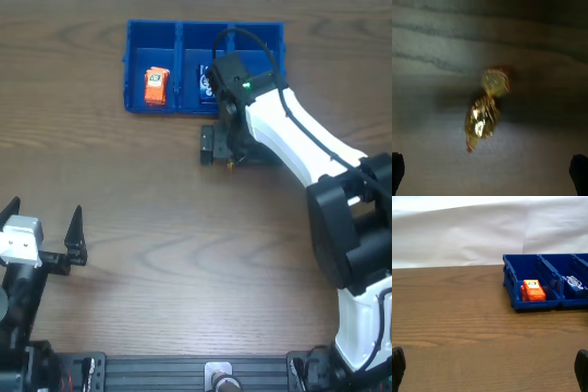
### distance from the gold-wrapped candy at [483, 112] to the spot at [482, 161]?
47 millimetres

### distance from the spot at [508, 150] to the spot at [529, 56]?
69 millimetres

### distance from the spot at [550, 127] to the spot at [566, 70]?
40 millimetres

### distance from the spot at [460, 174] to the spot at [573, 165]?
83 millimetres

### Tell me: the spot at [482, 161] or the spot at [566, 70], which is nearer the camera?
the spot at [566, 70]

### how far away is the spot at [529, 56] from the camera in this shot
108 millimetres

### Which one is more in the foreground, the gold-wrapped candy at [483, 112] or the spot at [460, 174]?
the gold-wrapped candy at [483, 112]

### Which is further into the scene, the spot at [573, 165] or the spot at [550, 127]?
the spot at [550, 127]

